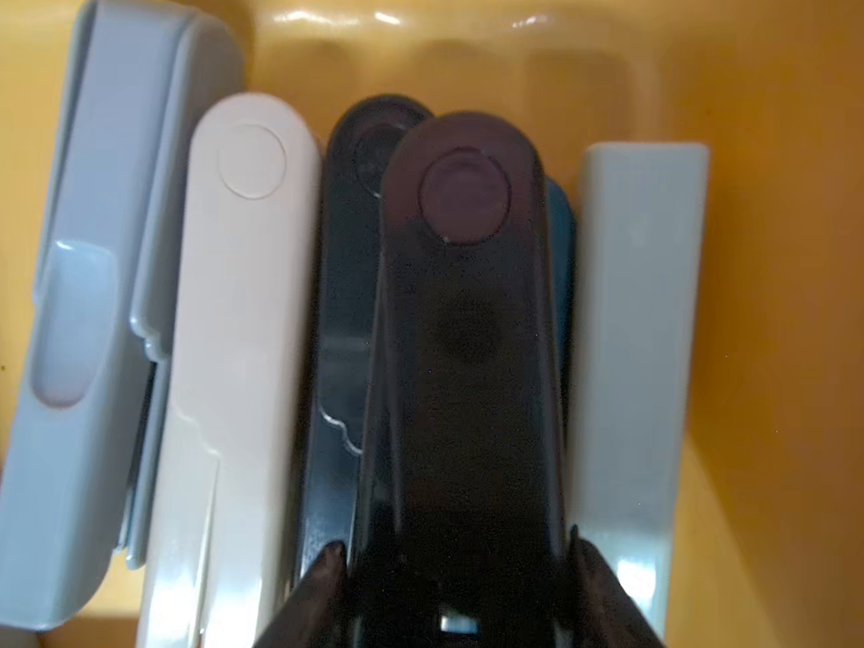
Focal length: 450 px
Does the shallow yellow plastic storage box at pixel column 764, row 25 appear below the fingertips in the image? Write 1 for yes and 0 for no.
0

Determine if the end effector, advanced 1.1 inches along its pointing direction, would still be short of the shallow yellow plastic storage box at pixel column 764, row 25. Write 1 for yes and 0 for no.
1

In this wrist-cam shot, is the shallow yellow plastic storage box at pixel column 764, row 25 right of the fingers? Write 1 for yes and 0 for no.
1

